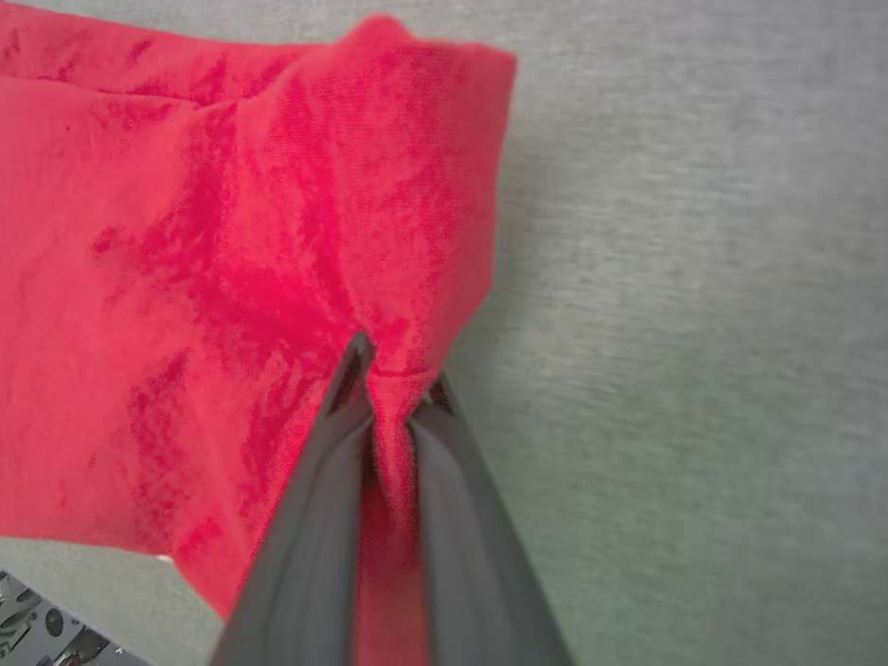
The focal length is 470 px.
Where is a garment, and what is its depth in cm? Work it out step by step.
Pixel: (158, 266)
Opposite edges: (88, 543), (235, 43)
Size in pixels = √((235 - 88)² + (543 - 43)²) = 521 px
True size ≈ 15.9 cm
Depth = focal length · true size / size in pixels = 470 · 15.9 / 521 = 14.3 cm
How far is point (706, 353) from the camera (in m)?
0.101
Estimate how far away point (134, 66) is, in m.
0.153
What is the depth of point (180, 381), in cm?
12.9
